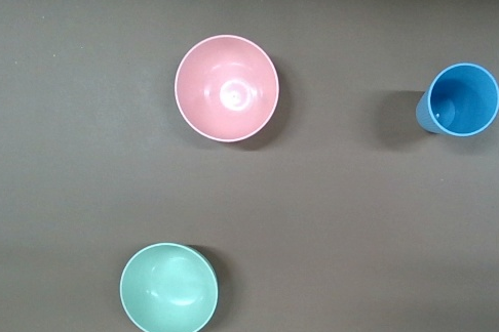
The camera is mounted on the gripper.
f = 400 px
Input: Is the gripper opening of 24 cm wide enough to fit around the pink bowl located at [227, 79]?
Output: Yes
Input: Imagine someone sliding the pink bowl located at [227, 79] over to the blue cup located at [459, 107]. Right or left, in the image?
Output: Right
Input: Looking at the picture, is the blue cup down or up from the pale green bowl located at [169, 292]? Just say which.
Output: Up
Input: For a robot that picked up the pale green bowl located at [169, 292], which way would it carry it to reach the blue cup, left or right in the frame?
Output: Right
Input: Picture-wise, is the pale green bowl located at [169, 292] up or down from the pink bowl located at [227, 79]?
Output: Down
